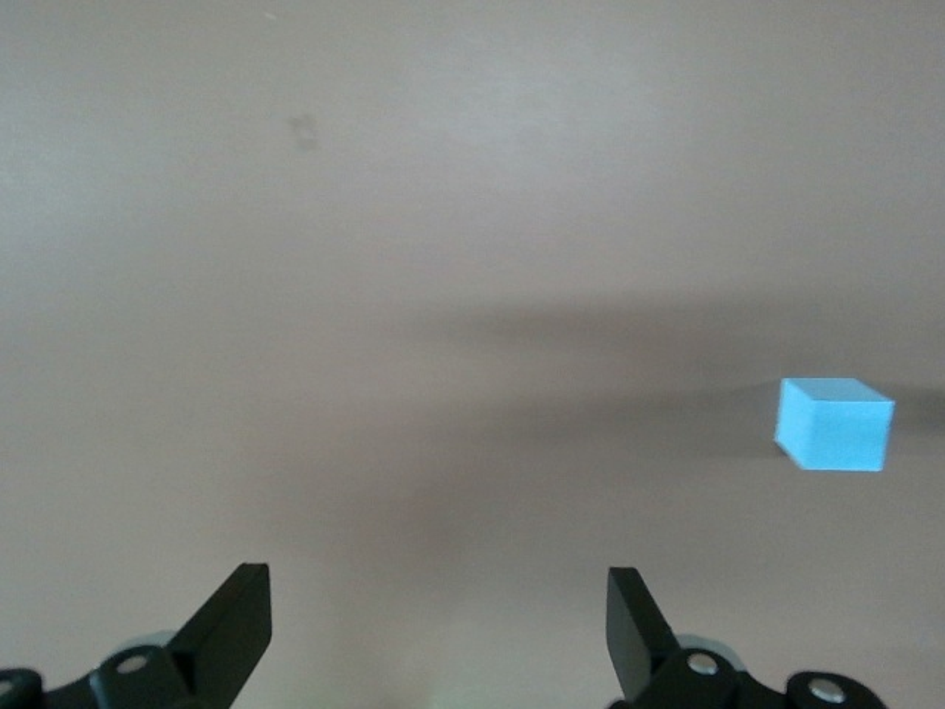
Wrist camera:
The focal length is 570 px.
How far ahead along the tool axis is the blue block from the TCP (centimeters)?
I'd say 28.6 cm.

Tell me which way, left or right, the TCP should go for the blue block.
Right, as far as I can tell.

